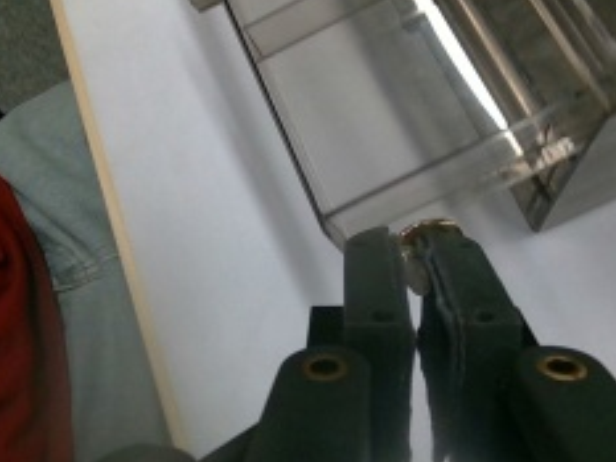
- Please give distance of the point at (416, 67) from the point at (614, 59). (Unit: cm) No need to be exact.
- It's about 13 cm.
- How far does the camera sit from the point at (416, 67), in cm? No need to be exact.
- Depth: 26 cm.
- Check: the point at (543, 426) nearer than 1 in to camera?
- nope
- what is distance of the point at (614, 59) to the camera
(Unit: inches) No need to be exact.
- Roughly 5 in from the viewpoint.
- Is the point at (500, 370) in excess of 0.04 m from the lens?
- yep
